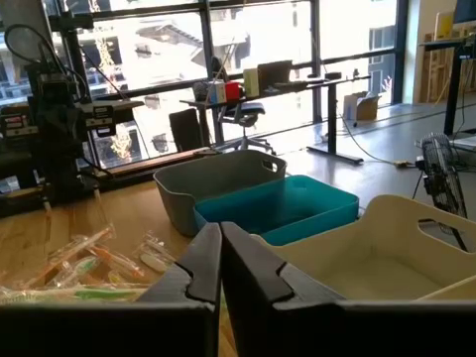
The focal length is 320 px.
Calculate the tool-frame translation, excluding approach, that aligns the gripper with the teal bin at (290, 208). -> right by 13.6 cm, down by 16.1 cm
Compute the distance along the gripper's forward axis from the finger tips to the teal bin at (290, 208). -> about 35.1 cm
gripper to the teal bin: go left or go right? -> right
